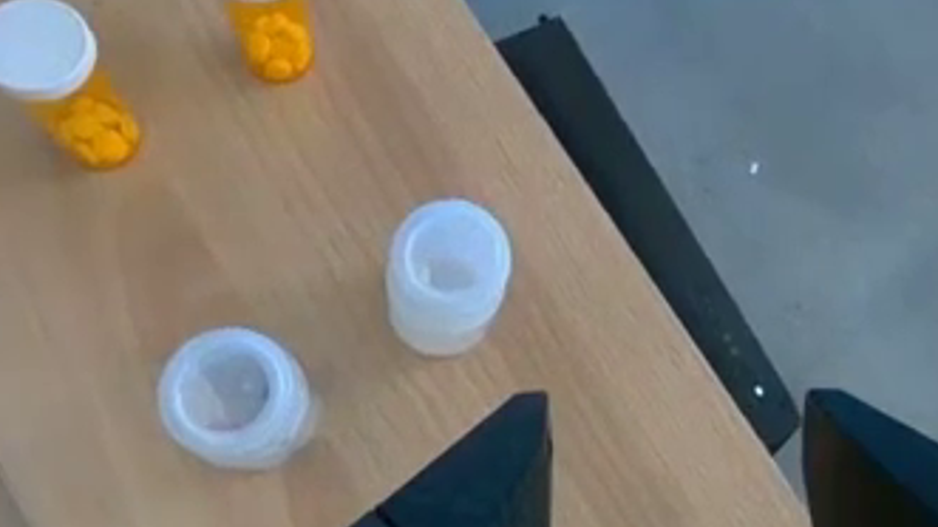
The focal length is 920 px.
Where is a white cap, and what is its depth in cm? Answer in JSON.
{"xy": [236, 406], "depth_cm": 22.6}
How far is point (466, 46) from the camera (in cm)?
32.3
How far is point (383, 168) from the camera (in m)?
0.30
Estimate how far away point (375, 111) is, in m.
0.31
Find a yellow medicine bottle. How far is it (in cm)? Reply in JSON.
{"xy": [35, 41], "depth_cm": 22.8}
